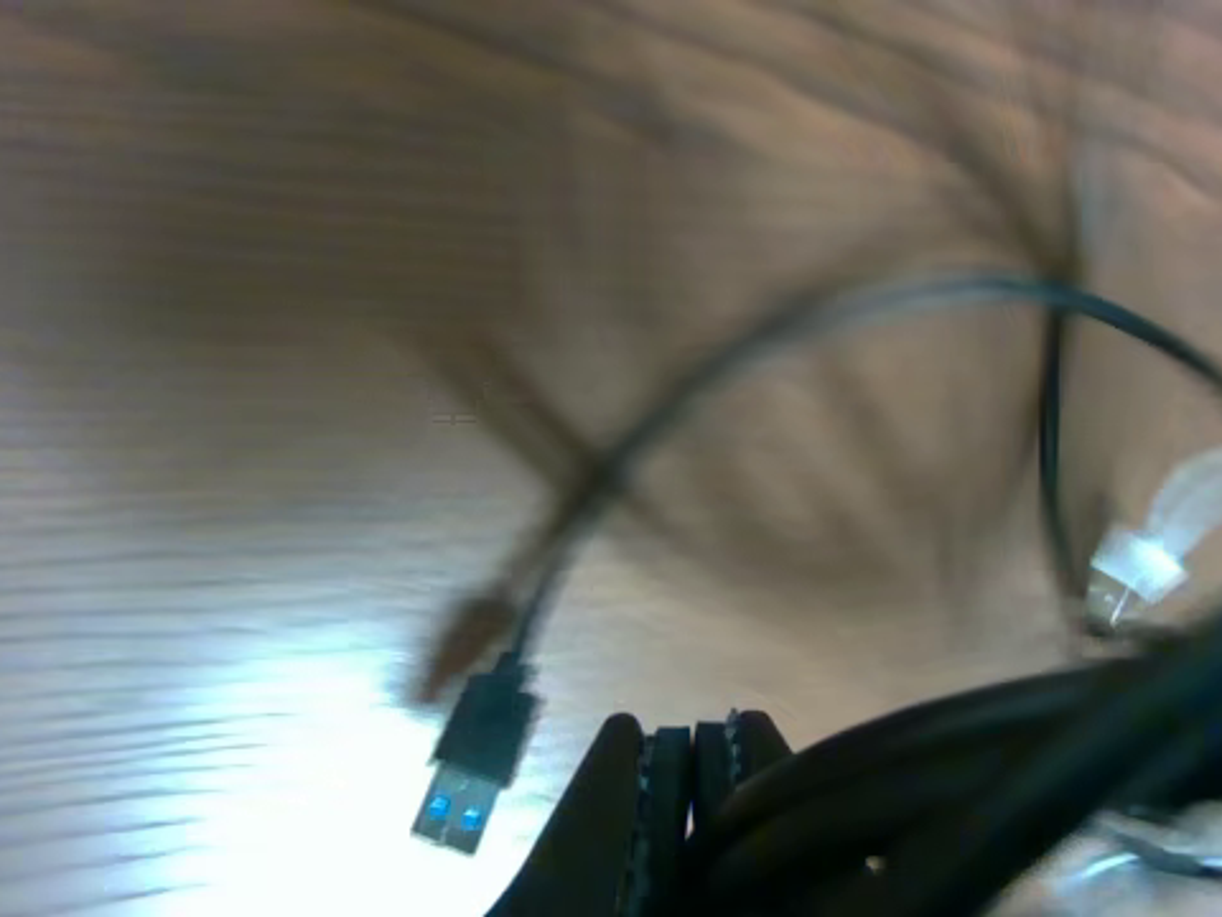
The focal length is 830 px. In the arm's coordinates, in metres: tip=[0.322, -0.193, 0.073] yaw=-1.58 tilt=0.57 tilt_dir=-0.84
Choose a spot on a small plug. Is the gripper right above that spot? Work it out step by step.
Small plug: at (479, 747)
Where the gripper would land: (502, 592)
Gap right in the image ≈ -0.006 m
Gap up in the image ≈ -0.031 m
Image right, in the arm's axes = (cos(yaw), sin(yaw)) = (cos(-1.58), sin(-1.58)) = (-0.009, -1.000)
Image up, in the arm's axes = (-sin(yaw), cos(yaw)) = (1.000, -0.009)
Move = gap right × image right + gap up × image up = -0.006 × (-0.009, -1.000) + (-0.031) × (1.000, -0.009) = (-0.031, 0.006) m
New position = tip + move = (0.322, -0.193) + (-0.031, 0.006) = (0.291, -0.187) m
Distance to move = √((-0.031)² + 0.006²) = 0.032 m
Lined up (within 0.02 m)? 0.032 ≥ 0.02, so no
